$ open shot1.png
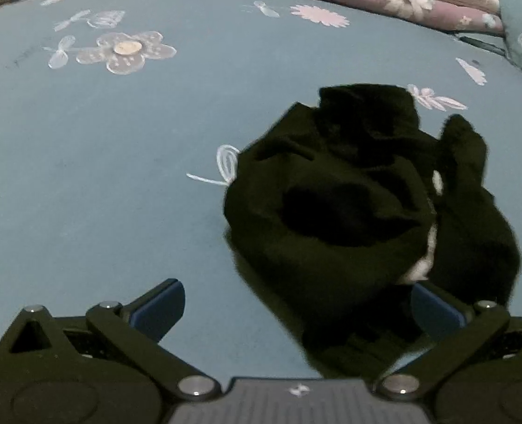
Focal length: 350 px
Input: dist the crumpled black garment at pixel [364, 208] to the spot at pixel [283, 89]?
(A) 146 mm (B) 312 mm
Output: (B) 312 mm
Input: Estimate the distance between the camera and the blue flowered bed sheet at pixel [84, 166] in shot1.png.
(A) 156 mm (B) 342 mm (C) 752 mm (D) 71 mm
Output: (B) 342 mm
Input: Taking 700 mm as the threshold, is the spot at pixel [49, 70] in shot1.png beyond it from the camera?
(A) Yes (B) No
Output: (B) No
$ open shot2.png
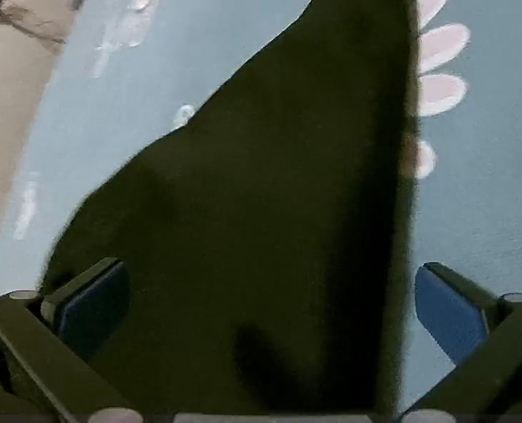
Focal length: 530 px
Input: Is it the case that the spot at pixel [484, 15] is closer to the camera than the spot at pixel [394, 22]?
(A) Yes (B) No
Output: (A) Yes
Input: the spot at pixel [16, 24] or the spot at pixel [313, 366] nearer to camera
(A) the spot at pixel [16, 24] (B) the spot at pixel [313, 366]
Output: (B) the spot at pixel [313, 366]
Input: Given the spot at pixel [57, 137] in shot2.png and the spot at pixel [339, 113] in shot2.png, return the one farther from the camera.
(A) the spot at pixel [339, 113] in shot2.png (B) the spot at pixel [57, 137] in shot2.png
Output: (B) the spot at pixel [57, 137] in shot2.png
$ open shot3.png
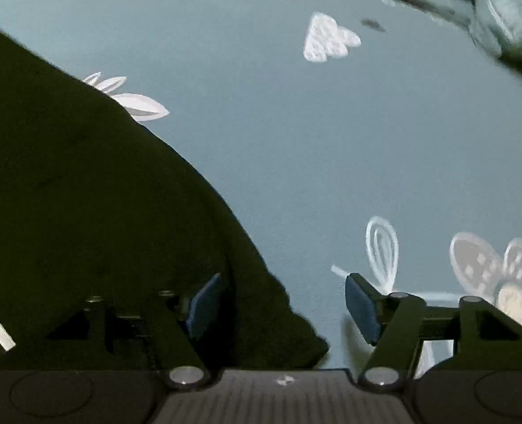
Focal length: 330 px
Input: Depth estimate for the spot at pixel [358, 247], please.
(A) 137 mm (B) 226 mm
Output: (B) 226 mm
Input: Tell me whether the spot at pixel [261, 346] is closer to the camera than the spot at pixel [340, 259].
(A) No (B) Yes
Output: (B) Yes
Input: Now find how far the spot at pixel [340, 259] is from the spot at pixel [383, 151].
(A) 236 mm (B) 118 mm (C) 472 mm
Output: (B) 118 mm
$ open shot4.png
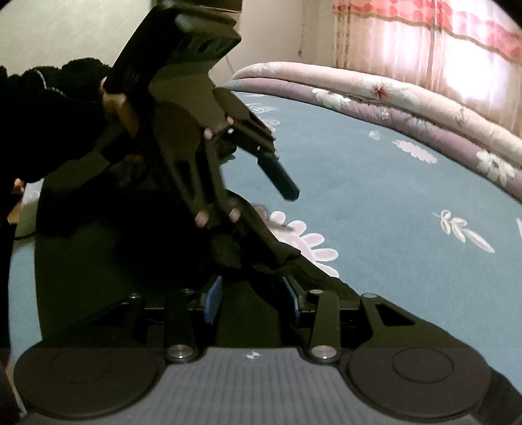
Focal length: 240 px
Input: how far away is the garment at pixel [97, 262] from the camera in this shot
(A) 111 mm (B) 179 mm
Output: (B) 179 mm
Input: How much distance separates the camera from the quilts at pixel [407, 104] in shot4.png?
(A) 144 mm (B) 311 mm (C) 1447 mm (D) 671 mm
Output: (D) 671 mm
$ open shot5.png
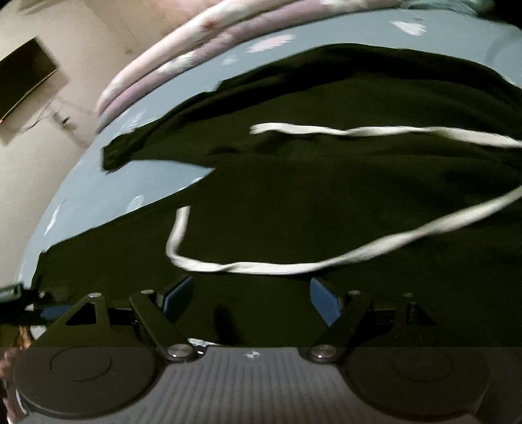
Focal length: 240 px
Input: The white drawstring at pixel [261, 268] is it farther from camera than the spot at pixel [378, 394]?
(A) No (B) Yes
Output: (B) Yes
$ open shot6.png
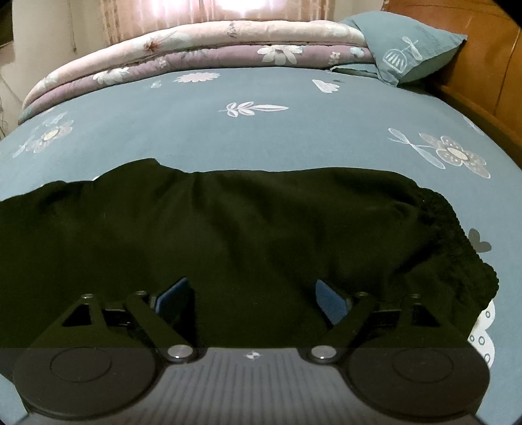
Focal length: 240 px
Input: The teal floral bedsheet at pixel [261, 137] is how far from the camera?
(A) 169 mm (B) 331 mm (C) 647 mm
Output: (B) 331 mm
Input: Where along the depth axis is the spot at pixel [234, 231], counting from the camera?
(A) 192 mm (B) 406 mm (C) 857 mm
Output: (A) 192 mm
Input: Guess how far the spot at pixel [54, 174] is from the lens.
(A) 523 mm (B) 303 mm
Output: (B) 303 mm
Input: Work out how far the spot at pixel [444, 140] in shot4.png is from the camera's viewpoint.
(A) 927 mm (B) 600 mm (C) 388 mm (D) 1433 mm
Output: (B) 600 mm
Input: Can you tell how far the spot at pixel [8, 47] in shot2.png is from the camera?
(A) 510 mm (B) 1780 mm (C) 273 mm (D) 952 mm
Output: (B) 1780 mm
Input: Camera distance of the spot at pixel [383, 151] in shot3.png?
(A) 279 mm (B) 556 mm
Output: (A) 279 mm
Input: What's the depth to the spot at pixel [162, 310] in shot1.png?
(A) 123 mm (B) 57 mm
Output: (A) 123 mm
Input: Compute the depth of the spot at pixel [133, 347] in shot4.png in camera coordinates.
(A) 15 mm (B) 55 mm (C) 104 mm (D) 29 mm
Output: (B) 55 mm
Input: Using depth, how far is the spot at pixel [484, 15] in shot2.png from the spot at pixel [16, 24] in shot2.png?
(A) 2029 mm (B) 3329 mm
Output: (A) 2029 mm
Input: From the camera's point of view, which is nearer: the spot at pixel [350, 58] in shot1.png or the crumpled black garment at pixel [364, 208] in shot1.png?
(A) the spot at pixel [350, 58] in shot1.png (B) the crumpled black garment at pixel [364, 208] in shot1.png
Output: (B) the crumpled black garment at pixel [364, 208] in shot1.png
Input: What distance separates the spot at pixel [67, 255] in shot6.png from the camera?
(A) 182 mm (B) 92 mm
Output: (A) 182 mm
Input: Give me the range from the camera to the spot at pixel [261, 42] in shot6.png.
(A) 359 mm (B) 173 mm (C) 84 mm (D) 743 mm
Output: (D) 743 mm
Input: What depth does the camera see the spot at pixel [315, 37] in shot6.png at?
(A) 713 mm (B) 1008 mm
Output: (A) 713 mm
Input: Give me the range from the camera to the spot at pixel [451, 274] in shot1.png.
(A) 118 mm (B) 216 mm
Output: (B) 216 mm
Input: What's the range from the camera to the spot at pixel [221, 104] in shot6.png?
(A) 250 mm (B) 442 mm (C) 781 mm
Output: (B) 442 mm
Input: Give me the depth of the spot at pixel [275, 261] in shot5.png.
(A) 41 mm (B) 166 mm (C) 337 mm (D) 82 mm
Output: (B) 166 mm
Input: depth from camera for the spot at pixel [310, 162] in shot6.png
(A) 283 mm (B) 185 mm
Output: (A) 283 mm
